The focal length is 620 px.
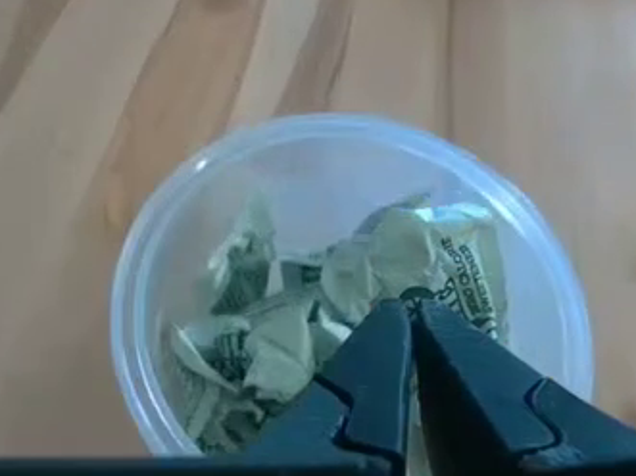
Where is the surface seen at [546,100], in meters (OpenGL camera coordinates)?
(0.118, 0.071, -0.316)

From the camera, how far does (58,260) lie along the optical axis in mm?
224

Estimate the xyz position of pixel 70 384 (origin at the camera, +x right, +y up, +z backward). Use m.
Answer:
(-0.077, -0.046, -0.202)

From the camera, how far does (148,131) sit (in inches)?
10.34

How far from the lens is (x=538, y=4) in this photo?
36.6cm

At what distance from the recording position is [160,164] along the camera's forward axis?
254 millimetres

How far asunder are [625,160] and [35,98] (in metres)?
0.271

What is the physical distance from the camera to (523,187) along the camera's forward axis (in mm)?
280

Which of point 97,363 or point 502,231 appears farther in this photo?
point 97,363

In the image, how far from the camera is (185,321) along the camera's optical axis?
0.463 feet

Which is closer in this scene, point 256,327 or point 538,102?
point 256,327

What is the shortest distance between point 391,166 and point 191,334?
0.068m

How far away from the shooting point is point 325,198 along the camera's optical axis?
170 millimetres

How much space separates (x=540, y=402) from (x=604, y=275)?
0.214 meters

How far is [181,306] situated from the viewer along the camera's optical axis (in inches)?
5.58

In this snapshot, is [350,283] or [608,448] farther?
[350,283]

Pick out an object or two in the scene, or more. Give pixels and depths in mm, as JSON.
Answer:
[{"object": "cup", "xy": [127, 300], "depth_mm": 129}, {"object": "crumpled sachet", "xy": [442, 269], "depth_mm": 148}]

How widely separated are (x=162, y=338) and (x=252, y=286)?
0.028 meters
